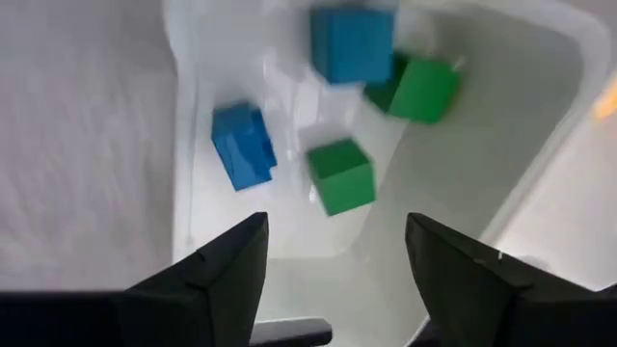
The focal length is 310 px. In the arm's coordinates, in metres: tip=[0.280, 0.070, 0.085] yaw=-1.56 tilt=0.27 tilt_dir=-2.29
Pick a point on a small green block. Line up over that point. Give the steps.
Small green block: at (339, 163)
Spot straight below the gripper: (297, 130)
Offset right in the image ≈ 0.021 m
Offset up in the image ≈ -0.014 m
Image right, in the arm's axes = (cos(yaw), sin(yaw)) = (cos(-1.56), sin(-1.56)) = (0.011, -1.000)
Image up, in the arm's axes = (-sin(yaw), cos(yaw)) = (1.000, 0.011)
Move = offset right × image right + offset up × image up = 0.021 × (0.011, -1.000) + (-0.014) × (1.000, 0.011) = (-0.014, -0.021) m
Goal = tip + move = (0.280, 0.070) + (-0.014, -0.021) = (0.266, 0.049) m
Distance to move = √((-0.014)² + (-0.021)²) = 0.025 m
Lined up before the move (within 0.02 m)? 0.025 ≥ 0.02, so no
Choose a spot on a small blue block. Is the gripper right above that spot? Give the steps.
Small blue block: at (241, 139)
Spot straight below the gripper: (297, 130)
Offset right in the image ≈ -0.032 m
Offset up in the image ≈ 0.012 m, ignoring height (the point only appears below the landing spot because of the viewpoint)
Image right, in the arm's axes = (cos(yaw), sin(yaw)) = (cos(-1.56), sin(-1.56)) = (0.011, -1.000)
Image up, in the arm's axes = (-sin(yaw), cos(yaw)) = (1.000, 0.011)
Move = offset right × image right + offset up × image up = -0.032 × (0.011, -1.000) + 0.012 × (1.000, 0.011) = (0.012, 0.032) m
Goal = tip + move = (0.280, 0.070) + (0.012, 0.032) = (0.292, 0.102) m
Distance to move = √(0.012² + 0.032²) = 0.034 m
Lined up (within 0.02 m)? 0.034 ≥ 0.02, so no
